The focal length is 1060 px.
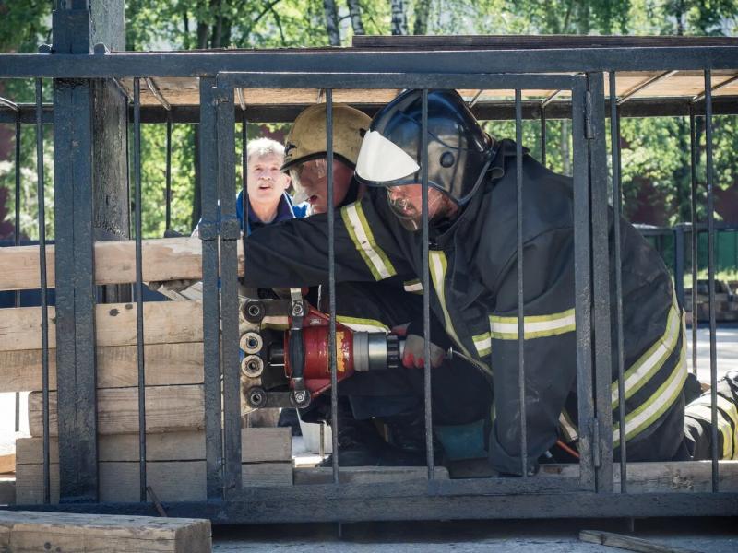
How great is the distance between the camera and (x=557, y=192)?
377 centimetres

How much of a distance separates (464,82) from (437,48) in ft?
1.63

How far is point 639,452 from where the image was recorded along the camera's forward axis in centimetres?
388

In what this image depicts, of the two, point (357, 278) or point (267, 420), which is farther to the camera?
point (267, 420)

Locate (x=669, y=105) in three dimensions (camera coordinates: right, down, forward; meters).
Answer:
(1.55, -0.88, 5.46)

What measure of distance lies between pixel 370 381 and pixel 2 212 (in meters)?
24.0

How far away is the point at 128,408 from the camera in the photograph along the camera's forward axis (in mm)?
3641

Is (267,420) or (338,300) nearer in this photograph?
(338,300)

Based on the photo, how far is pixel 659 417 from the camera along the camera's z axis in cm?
386

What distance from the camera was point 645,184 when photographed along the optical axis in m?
32.8

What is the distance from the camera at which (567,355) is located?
3.64 meters

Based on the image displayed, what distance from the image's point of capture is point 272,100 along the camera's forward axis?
4.98 meters

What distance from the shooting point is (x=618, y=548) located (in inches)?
136

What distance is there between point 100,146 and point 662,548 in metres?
2.39

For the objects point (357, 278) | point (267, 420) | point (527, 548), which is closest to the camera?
point (527, 548)

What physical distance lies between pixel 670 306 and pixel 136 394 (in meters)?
1.96

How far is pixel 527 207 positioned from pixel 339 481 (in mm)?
1151

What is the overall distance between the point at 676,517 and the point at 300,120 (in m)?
2.26

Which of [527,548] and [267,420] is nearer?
[527,548]

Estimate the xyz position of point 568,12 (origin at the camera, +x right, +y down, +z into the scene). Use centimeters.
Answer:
(386, -511, 2044)

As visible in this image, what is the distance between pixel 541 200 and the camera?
3717 millimetres

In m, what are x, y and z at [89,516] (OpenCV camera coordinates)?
(-0.82, 0.71, 3.10)

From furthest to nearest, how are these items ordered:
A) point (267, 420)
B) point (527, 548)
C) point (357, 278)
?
point (267, 420) → point (357, 278) → point (527, 548)
